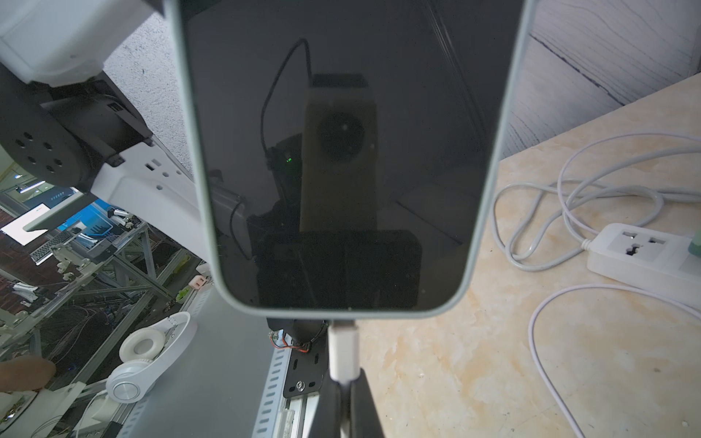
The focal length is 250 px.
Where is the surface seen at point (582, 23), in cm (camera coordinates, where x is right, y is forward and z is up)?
(38.7, 40.4, 32.0)

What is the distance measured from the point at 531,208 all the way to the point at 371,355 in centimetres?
30.9

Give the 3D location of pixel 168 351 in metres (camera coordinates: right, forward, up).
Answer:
(-0.411, 0.562, -0.256)

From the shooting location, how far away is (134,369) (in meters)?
0.539

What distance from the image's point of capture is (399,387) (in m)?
0.292

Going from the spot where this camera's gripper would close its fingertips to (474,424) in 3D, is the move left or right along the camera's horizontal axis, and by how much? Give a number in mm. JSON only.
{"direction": "right", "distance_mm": 124}

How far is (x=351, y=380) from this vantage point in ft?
0.268

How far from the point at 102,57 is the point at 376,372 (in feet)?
1.314

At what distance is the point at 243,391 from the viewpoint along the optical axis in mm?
408

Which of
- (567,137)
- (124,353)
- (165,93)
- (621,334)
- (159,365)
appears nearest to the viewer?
(621,334)

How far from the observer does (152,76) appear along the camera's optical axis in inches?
19.15

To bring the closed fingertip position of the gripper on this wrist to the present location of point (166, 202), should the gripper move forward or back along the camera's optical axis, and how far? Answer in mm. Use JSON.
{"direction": "forward", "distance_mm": 152}

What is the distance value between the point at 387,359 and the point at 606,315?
0.234 meters

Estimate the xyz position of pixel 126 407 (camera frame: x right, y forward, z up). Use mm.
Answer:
(-493, 546, -364)

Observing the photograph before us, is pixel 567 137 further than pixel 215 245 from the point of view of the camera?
Yes

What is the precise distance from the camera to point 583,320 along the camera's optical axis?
0.822 feet

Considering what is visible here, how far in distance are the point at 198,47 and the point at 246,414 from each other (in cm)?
45.6

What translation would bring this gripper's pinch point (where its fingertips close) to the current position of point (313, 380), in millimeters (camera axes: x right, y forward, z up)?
(-48, 250, -145)

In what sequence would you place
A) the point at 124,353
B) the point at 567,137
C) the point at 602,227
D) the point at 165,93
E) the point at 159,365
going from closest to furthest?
1. the point at 602,227
2. the point at 567,137
3. the point at 165,93
4. the point at 159,365
5. the point at 124,353

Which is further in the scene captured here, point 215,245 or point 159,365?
point 159,365

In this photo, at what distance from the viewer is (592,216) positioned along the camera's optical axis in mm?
320

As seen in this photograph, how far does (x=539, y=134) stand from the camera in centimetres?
50.0

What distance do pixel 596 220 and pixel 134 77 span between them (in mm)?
814

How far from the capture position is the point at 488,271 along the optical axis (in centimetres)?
33.8

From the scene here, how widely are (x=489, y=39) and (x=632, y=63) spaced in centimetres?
64.7

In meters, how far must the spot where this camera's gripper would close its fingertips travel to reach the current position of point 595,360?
0.271

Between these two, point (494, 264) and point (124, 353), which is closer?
point (494, 264)
